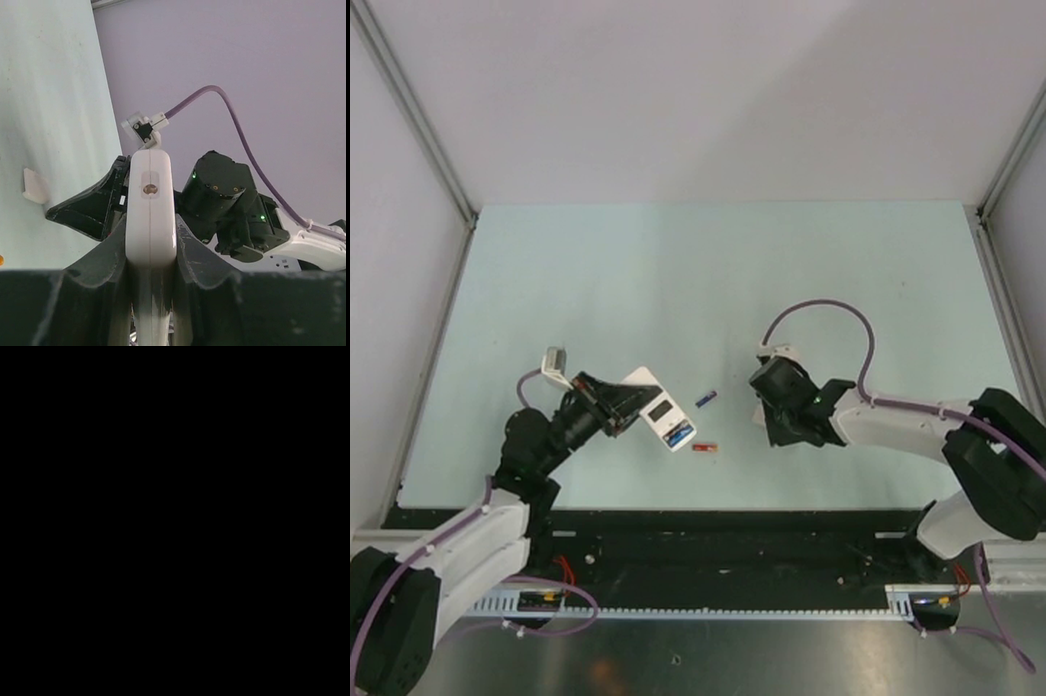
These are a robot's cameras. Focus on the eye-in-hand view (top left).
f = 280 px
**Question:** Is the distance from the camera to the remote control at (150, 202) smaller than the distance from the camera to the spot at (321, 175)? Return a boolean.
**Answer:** true

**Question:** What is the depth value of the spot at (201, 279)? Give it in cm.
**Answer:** 7.6 centimetres

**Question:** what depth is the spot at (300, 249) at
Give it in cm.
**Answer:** 39.6 centimetres

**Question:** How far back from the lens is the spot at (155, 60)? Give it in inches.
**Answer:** 33.4 inches

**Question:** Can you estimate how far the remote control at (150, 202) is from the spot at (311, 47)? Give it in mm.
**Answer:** 864 millimetres

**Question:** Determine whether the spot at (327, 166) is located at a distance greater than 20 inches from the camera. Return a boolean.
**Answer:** true

